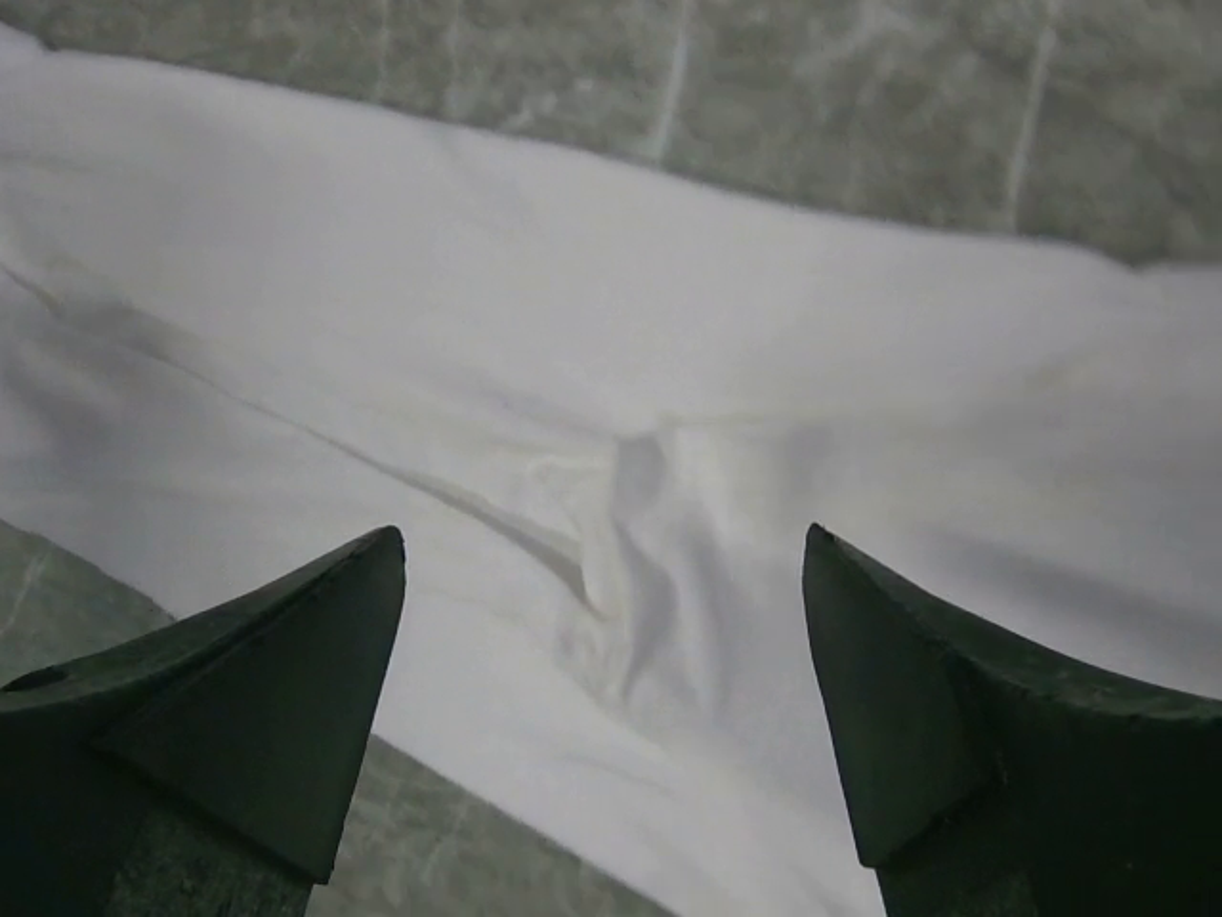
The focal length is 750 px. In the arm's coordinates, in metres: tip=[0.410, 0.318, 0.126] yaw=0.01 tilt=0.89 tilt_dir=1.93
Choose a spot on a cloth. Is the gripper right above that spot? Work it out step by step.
Cloth: pixel (302, 319)
Spot straight below the gripper: (742, 493)
Offset right in the image ~ -0.186 m
Offset up in the image ~ 0.066 m
Image right, in the arm's axes = (cos(yaw), sin(yaw)) = (cos(0.01), sin(0.01)) = (1.000, 0.010)
Image up, in the arm's axes = (-sin(yaw), cos(yaw)) = (-0.010, 1.000)
Move = offset right * image right + offset up * image up = -0.186 * (1.000, 0.010) + 0.066 * (-0.010, 1.000) = (-0.187, 0.064) m
New position = tip + move = (0.410, 0.318) + (-0.187, 0.064) = (0.223, 0.382) m
Distance to move = sqrt((-0.187)**2 + 0.064**2) = 0.198 m
Lined up (within 0.02 m)? 0.198 >= 0.02, so no
